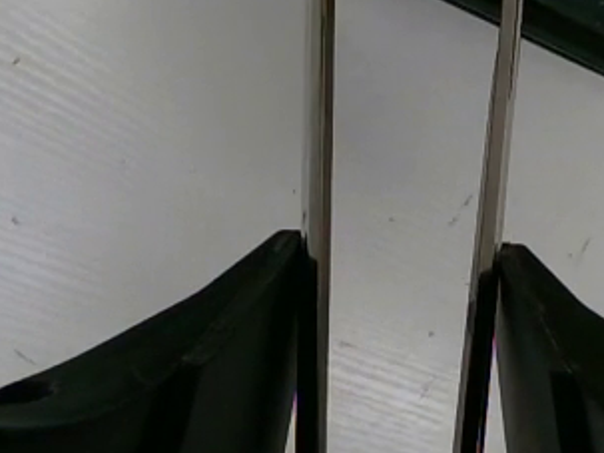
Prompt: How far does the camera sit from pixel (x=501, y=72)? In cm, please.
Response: Roughly 29.5 cm from the viewpoint.

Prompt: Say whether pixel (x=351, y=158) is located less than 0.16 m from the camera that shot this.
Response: No

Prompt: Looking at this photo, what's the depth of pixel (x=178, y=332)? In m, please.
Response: Somewhere near 0.101 m.

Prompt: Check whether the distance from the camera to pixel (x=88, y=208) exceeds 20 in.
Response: No

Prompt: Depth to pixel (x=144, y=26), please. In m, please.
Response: Roughly 0.279 m.

